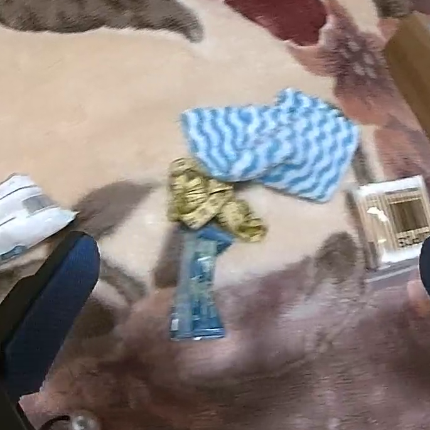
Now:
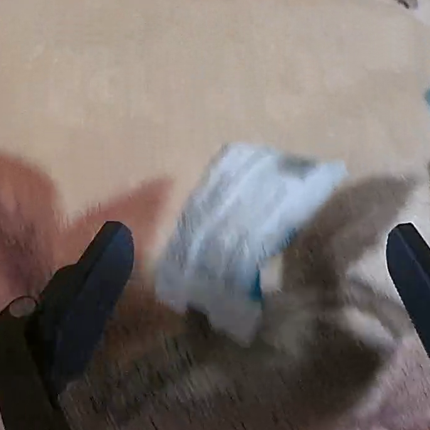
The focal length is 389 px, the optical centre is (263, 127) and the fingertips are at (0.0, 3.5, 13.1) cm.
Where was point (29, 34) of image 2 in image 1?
out of view
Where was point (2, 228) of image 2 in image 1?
out of view
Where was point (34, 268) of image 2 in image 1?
out of view
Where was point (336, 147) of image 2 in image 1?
[97, 162]
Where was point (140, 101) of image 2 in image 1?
out of view
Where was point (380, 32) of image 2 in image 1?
[159, 66]
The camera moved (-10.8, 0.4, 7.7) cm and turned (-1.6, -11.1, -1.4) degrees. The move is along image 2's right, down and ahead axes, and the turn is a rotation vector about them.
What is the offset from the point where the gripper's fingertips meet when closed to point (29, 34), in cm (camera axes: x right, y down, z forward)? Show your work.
In image 1: out of view, so can't triangulate
Estimated depth ≈ 24.2 cm
Right of the camera ≈ -17.2 cm
Down from the camera ≈ -6.8 cm
Offset = (right, down, depth) - fingertips = (-17.2, -6.8, 24.2) - (0.0, 3.5, 13.1) = (-17.2, -10.3, 11.1) cm
Between the fingers? no
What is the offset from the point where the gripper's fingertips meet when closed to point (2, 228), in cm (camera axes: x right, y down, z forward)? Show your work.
In image 1: out of view, so can't triangulate
Estimated depth ≈ 15.7 cm
Right of the camera ≈ -13.1 cm
Down from the camera ≈ 5.1 cm
Offset = (right, down, depth) - fingertips = (-13.1, 5.1, 15.7) - (0.0, 3.5, 13.1) = (-13.1, 1.6, 2.6) cm
Between the fingers? no
